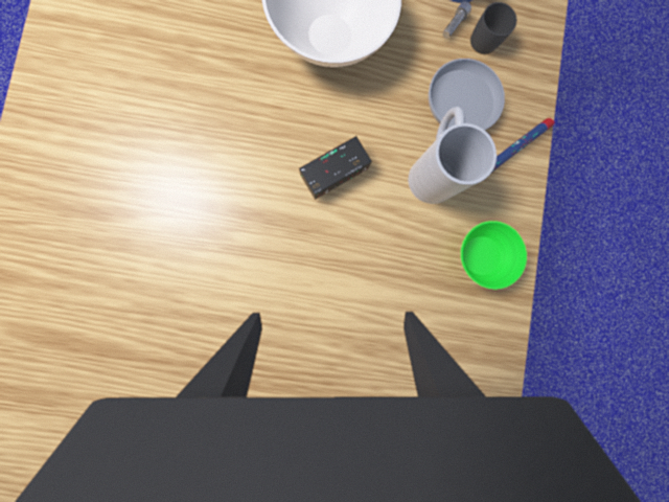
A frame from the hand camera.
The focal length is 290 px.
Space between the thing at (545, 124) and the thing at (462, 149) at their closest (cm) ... 2.3
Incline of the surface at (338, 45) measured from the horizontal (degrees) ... 0
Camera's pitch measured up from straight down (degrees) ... 5
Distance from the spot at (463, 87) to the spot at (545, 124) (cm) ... 12.2
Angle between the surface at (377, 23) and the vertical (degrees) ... 43
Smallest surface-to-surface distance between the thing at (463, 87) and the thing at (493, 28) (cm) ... 2.5
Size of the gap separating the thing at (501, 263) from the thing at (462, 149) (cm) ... 4.7
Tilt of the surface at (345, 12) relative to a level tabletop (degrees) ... 37
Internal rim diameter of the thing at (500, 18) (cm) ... 4.3
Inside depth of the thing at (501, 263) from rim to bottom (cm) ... 2.7
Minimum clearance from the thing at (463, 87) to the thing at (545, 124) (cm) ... 3.8
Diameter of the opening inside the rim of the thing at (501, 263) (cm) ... 8.1
